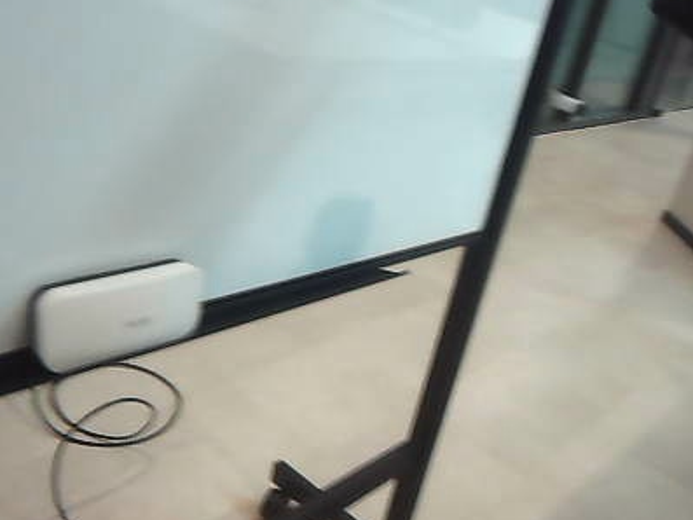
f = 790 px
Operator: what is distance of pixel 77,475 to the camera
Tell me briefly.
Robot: 1403 mm or so.
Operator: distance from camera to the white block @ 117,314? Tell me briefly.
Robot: 563 mm or so.
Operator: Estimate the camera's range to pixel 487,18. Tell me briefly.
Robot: Somewhere near 799 mm.
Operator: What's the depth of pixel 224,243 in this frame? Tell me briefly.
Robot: 655 mm or so.
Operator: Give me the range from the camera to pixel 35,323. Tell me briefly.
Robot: Looks like 536 mm.
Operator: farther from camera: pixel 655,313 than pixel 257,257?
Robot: yes
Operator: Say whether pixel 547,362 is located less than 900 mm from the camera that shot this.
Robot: no
